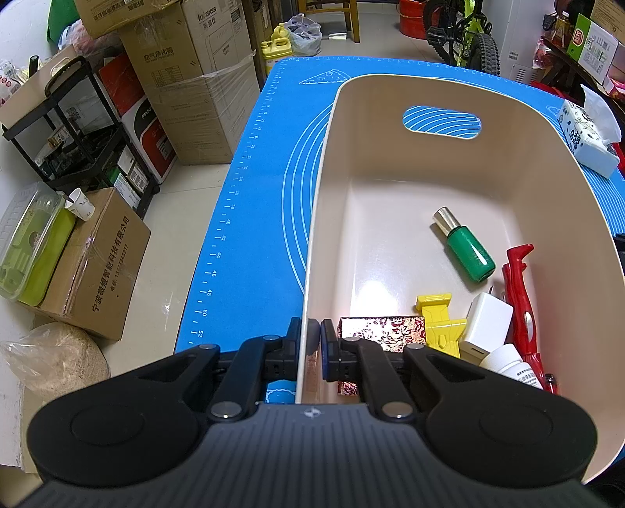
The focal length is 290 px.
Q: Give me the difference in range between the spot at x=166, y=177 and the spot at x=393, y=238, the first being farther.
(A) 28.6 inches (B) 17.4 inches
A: A
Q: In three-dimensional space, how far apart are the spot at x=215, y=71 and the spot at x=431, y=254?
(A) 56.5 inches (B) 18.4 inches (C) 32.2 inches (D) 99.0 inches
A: C
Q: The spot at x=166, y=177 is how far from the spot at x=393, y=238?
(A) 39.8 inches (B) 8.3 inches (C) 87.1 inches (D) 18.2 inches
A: A
